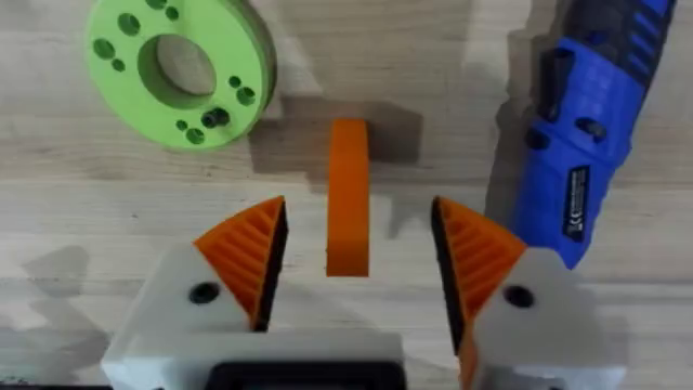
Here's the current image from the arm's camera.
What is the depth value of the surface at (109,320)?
about 13.1 inches

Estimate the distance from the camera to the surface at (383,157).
about 9.7 inches

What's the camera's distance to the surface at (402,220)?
about 10.8 inches

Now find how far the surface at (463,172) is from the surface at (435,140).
about 1.2 inches

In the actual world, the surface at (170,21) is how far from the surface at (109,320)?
about 10.6 inches

